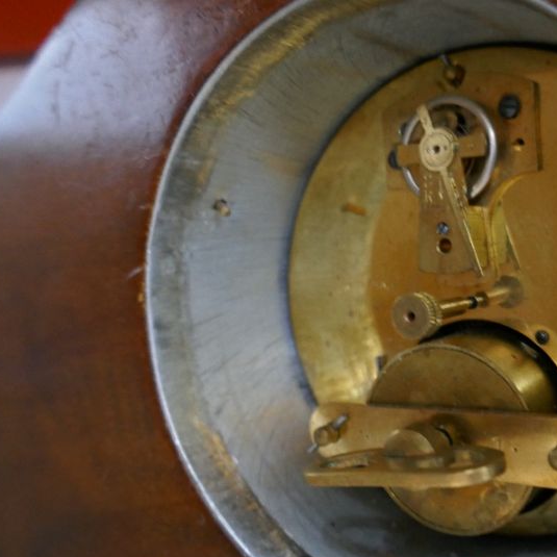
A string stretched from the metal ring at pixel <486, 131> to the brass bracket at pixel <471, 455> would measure 5.4 cm.
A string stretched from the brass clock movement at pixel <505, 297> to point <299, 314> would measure 4.6 cm.
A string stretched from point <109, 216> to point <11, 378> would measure 3.8 cm.
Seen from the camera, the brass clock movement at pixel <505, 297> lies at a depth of 22.0 cm.
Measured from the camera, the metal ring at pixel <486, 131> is 21.5 cm away.
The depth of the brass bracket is 19.9 cm.
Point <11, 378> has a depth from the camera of 23.5 cm.
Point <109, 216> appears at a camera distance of 22.0 cm.
